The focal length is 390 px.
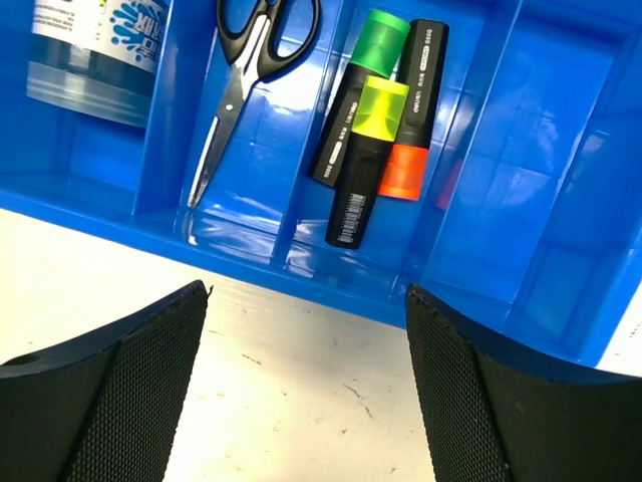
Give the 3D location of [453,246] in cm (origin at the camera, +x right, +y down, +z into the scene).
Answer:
(9.0, 0.0, 26.6)

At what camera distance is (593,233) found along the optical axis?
209 millimetres

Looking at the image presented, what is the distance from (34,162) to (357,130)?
0.648 feet

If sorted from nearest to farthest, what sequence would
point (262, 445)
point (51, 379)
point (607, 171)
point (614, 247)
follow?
point (51, 379), point (614, 247), point (607, 171), point (262, 445)

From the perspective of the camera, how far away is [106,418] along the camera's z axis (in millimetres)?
81

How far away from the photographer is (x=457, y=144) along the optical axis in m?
0.23

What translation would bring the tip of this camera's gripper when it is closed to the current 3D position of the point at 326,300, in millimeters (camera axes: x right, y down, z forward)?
(9, 10, 47)

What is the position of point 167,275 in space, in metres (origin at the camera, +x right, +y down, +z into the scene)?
(-0.114, 0.021, 0.290)

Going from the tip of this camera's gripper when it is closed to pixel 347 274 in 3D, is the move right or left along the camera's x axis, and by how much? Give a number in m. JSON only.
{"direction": "right", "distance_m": 0.022}

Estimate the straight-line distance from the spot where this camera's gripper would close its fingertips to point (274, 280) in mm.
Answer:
49

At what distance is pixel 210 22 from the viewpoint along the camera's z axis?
9.42 inches

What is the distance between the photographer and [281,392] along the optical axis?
302 mm

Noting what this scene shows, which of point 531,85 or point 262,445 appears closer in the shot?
point 531,85

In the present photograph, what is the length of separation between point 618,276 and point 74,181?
0.32m

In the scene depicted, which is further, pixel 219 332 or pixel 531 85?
pixel 219 332

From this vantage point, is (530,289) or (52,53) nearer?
(52,53)

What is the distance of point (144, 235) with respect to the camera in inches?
7.72

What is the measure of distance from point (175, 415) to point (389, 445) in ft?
0.77

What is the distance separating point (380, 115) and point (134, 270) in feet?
0.68

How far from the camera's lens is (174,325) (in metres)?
0.12

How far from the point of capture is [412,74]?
0.23 meters

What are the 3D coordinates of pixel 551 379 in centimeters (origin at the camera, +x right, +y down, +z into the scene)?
(3.7, 2.1, 6.3)

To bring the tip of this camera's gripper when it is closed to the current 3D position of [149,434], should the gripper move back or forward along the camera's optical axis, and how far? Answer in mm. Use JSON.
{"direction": "back", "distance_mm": 49}

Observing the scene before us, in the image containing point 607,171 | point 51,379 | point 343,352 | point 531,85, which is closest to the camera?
point 51,379

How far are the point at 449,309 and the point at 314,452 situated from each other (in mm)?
247

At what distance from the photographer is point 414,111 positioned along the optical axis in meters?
0.23

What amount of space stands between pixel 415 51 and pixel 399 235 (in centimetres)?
11.3
